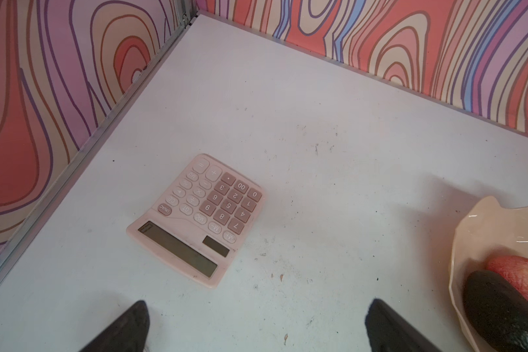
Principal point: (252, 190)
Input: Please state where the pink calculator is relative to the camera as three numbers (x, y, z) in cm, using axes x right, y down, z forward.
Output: [-7.6, 4.4, 27.1]
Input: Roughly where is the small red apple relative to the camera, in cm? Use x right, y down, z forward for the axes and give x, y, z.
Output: [32.9, 9.6, 28.8]
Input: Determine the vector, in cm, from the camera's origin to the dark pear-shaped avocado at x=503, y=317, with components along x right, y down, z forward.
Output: [27.7, 13.4, 24.5]
